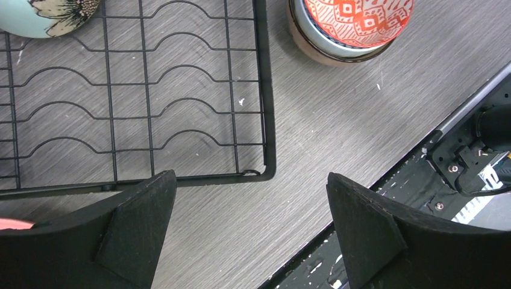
How far the fingers are from the dish rack at <137, 96>?
=> Roughly 191 mm.
